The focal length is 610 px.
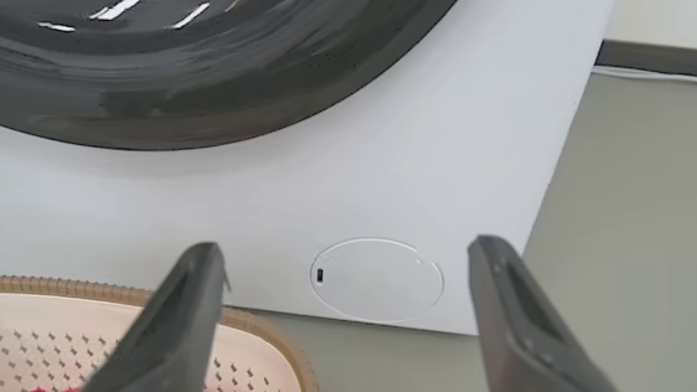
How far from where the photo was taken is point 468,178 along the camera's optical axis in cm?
45.7

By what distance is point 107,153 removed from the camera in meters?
0.461

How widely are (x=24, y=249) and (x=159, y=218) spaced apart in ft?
0.489

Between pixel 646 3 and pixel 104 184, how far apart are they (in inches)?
33.45

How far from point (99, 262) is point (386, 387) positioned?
28.6 cm

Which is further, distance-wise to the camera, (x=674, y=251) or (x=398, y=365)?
(x=674, y=251)

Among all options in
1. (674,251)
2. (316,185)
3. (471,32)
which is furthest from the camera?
(674,251)

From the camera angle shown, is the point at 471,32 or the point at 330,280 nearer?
the point at 471,32

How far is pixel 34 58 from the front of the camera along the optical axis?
1.252 ft

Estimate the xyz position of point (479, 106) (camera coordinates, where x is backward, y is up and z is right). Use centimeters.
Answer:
(-41.3, 6.1, 8.8)

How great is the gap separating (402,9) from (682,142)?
677 mm

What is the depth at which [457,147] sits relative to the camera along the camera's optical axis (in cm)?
43.8

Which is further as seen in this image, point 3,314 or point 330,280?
point 330,280

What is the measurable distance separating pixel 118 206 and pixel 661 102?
81.8 centimetres

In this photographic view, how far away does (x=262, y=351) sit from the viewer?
41.3 centimetres

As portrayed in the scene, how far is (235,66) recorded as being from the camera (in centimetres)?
37.6

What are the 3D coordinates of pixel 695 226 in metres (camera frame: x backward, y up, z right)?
(-0.734, -0.037, 0.416)

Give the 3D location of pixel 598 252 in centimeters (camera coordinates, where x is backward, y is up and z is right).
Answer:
(-69.1, -6.4, 28.2)

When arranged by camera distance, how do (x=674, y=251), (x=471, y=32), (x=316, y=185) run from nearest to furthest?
(x=471, y=32) → (x=316, y=185) → (x=674, y=251)

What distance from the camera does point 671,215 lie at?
2.445ft

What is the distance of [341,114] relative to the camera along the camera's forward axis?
1.384 ft

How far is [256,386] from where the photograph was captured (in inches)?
16.98

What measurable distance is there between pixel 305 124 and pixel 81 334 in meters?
0.234
